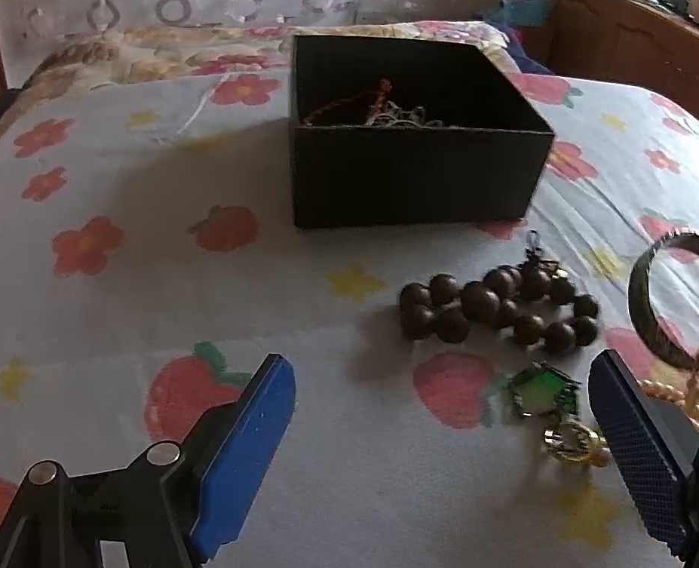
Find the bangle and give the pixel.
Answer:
(647, 306)

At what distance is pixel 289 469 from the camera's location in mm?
148

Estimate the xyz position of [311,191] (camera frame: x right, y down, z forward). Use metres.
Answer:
(-0.018, -0.041, 0.209)

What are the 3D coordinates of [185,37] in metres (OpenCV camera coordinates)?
(-0.495, -0.667, 1.124)

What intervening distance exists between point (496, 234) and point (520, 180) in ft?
0.103

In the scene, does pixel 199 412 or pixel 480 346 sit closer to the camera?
pixel 199 412

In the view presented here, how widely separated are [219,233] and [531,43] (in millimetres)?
1887

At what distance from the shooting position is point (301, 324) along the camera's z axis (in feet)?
0.622

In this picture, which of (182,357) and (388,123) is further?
(388,123)

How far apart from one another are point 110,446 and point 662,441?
16.8 centimetres

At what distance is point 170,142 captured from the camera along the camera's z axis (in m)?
0.281

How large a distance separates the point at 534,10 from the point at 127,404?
2.002 m

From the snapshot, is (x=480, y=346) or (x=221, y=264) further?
(x=221, y=264)

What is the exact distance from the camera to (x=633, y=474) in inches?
3.05

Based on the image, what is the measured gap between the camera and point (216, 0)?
1666mm

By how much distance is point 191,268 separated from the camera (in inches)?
8.19

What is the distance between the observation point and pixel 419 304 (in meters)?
0.182

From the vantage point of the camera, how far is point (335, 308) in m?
0.196
